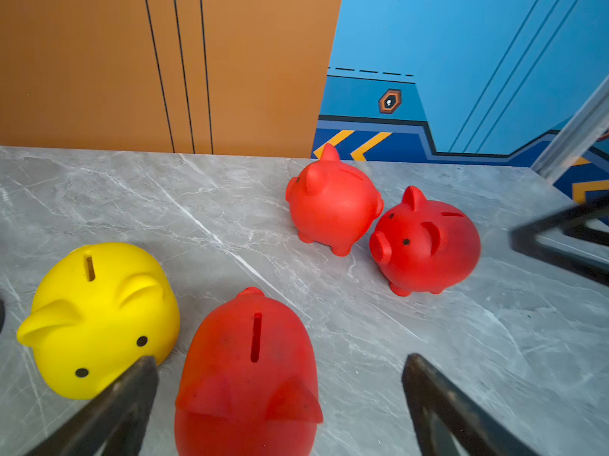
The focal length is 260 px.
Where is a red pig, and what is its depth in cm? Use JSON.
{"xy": [248, 407], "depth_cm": 14.2}
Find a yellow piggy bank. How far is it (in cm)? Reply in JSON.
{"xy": [103, 319], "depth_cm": 16.8}
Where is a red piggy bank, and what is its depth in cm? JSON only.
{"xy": [425, 239], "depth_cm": 26.6}
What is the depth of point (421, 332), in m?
0.29
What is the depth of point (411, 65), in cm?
45.3
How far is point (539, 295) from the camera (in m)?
0.35
